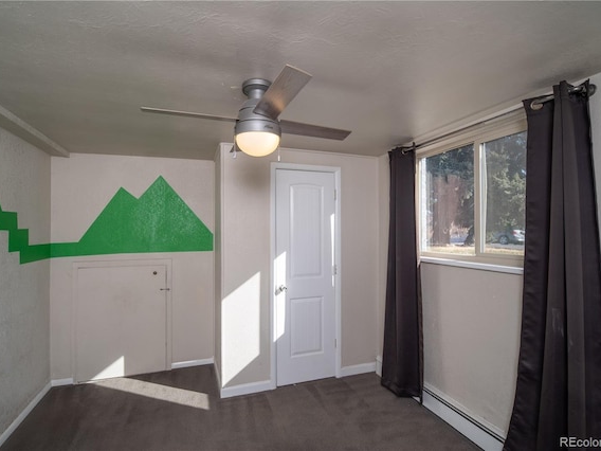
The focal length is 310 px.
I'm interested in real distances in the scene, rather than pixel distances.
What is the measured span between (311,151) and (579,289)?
2.25 m

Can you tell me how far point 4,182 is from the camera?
2.18 metres

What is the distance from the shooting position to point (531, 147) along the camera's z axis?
71.6 inches

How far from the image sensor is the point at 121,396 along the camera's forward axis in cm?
274

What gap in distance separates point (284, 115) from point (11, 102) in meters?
1.67

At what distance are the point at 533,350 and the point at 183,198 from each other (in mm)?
3255

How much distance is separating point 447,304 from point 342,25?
2.18 metres

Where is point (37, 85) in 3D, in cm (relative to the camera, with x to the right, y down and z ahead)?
(-141, -75, 159)

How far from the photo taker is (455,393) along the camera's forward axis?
7.94 ft

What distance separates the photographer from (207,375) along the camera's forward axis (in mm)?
3166

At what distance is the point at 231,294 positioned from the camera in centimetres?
276

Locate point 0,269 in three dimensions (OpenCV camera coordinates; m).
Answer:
(-2.15, 0.31, 2.11)

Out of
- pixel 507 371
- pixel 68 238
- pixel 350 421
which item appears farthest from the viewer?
pixel 68 238

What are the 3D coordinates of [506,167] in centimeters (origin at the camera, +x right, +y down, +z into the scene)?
(140, -39, 213)

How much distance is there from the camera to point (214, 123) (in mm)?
2209

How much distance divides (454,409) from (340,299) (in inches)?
50.1

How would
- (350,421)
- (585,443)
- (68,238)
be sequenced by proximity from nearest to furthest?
1. (585,443)
2. (350,421)
3. (68,238)

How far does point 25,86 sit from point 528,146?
283 centimetres

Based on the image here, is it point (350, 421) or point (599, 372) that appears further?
point (350, 421)

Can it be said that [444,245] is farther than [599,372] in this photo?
Yes

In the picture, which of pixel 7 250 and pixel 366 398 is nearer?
pixel 7 250

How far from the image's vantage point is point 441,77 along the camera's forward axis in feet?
5.33

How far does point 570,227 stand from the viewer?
1.60 m
